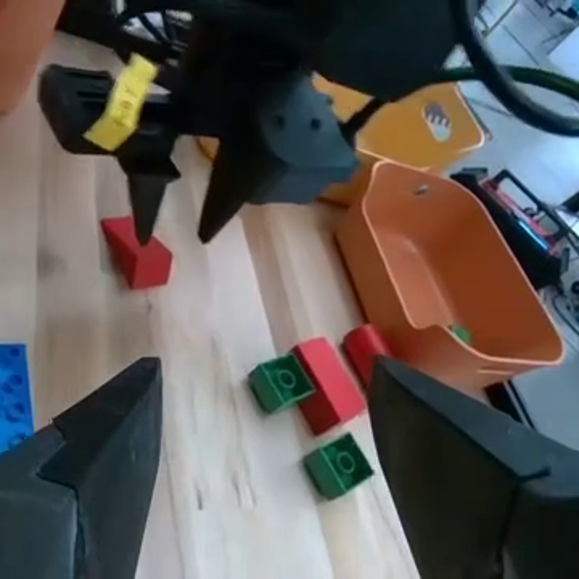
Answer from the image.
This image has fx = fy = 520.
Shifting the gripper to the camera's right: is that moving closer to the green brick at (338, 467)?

yes

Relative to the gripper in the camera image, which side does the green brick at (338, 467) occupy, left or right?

right

